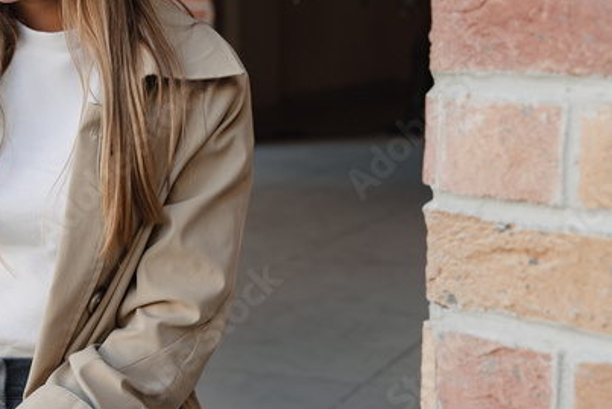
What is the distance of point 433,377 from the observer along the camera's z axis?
36.1 inches

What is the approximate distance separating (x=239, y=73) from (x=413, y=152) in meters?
5.78

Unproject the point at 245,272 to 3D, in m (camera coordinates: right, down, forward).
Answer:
(-0.23, 0.26, 4.29)

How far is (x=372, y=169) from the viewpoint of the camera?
21.4 ft

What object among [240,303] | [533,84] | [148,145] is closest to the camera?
[533,84]

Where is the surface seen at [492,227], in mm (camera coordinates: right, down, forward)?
(140, 17, 859)

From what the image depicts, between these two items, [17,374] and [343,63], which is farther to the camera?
[343,63]

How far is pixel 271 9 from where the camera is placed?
7.92 m

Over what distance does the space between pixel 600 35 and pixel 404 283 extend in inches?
134

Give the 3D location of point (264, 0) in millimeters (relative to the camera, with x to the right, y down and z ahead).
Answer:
(-286, -1415, 7800)

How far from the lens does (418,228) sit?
5007 millimetres

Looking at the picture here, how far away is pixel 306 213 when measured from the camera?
5.31m

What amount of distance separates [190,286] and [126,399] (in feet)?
0.57

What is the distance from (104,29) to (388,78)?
360 inches

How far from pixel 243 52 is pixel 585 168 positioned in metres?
6.66

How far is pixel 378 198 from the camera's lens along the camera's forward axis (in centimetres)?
570

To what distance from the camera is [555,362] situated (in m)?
0.84

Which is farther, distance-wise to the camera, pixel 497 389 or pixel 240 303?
pixel 240 303

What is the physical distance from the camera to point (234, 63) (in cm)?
161

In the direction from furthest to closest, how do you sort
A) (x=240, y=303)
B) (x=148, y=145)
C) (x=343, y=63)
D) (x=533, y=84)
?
1. (x=343, y=63)
2. (x=240, y=303)
3. (x=148, y=145)
4. (x=533, y=84)

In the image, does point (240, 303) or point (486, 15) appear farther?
point (240, 303)

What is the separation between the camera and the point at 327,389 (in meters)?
3.10

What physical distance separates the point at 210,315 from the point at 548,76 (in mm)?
858
